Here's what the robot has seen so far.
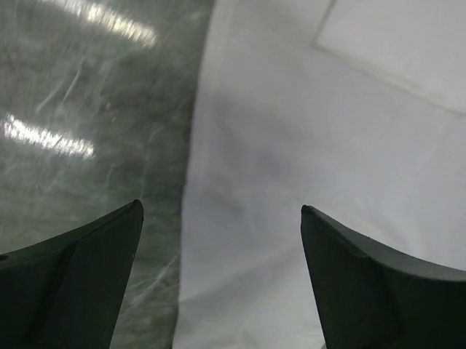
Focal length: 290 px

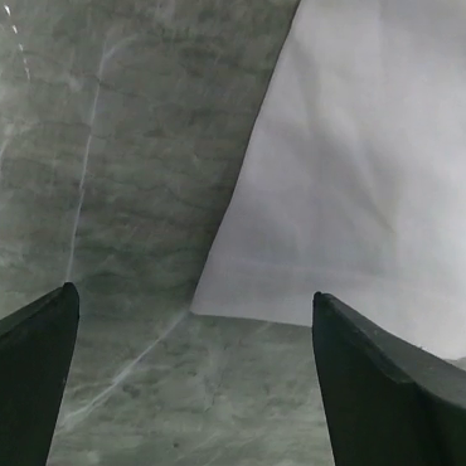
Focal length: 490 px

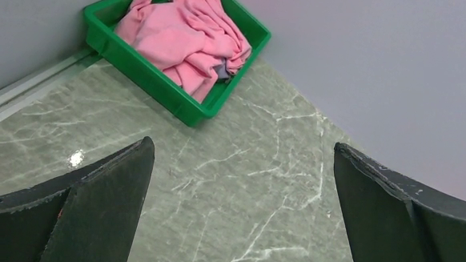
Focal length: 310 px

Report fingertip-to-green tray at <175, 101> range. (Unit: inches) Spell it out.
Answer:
Fifteen inches.
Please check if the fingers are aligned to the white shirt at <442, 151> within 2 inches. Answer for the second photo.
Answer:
No.
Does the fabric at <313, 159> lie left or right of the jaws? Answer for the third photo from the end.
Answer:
Right.
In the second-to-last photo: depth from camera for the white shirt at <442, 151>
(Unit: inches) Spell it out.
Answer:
Six inches.
